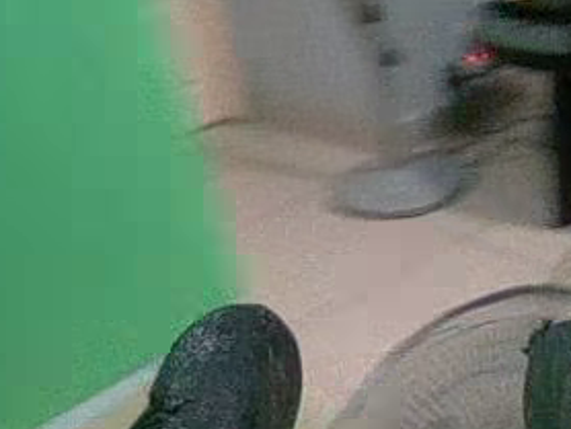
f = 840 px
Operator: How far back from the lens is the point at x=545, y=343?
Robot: 9.2 cm
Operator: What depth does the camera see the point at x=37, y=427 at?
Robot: 45.5 cm
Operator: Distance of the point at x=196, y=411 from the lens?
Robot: 7.2 cm
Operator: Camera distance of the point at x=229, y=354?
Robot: 8.3 cm
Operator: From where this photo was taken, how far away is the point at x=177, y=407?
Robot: 7.3 cm
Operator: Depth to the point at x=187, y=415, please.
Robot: 7.1 cm
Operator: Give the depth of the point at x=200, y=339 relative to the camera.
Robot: 8.8 cm
